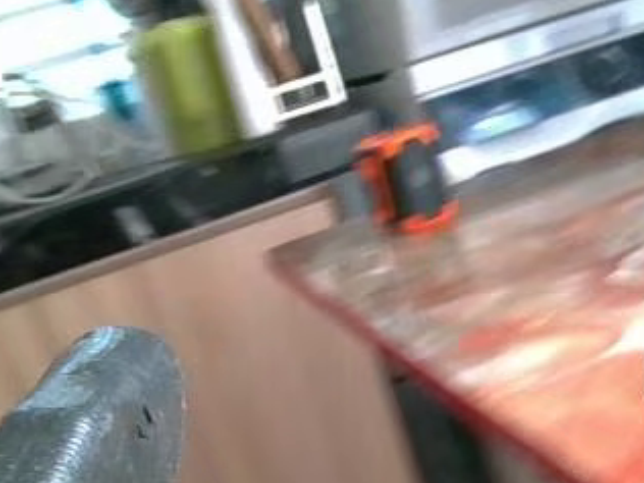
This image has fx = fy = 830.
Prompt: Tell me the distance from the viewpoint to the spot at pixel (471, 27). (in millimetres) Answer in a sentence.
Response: The camera is separated from the spot at pixel (471, 27) by 1113 millimetres.

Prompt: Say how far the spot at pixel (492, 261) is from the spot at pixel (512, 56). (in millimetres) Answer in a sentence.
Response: The estimated distance from the spot at pixel (512, 56) to the spot at pixel (492, 261) is 609 millimetres.

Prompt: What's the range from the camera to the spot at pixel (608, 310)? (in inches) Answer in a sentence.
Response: The spot at pixel (608, 310) appears at a camera distance of 18.0 inches.

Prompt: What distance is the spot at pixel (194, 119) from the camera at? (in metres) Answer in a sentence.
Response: The z-distance from the camera to the spot at pixel (194, 119) is 1.234 metres.

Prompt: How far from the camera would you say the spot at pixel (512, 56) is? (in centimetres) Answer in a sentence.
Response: From the viewpoint of this photo, the spot at pixel (512, 56) is 115.6 centimetres away.

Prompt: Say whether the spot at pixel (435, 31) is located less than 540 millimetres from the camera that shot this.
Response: Nope.

